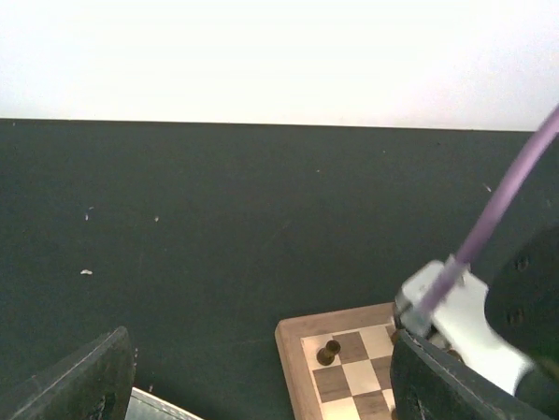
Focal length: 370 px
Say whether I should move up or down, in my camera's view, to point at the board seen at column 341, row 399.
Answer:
Down.
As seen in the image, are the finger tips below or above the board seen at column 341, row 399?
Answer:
Above.
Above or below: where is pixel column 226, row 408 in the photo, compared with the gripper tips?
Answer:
Below.
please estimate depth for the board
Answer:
About 13 inches.
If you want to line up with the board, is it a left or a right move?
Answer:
Right.
